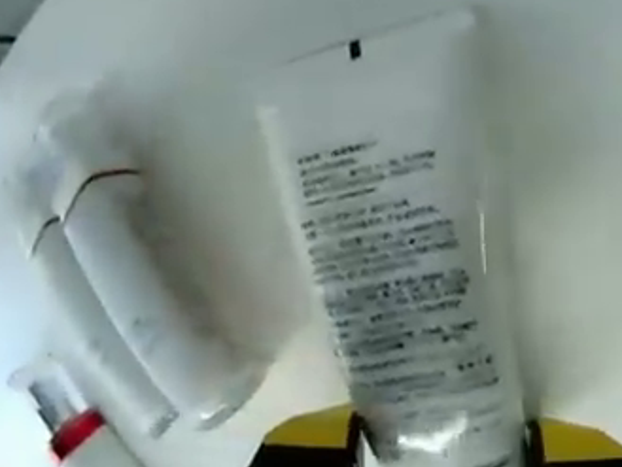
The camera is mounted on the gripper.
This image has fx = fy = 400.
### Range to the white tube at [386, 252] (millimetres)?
89 millimetres.

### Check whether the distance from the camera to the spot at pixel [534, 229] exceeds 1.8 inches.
Yes.

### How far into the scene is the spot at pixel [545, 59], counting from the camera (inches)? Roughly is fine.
3 inches.

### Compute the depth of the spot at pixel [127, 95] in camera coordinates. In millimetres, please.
136 millimetres.

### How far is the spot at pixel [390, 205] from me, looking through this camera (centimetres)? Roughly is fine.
9 centimetres.

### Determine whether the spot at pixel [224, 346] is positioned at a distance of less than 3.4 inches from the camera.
No.

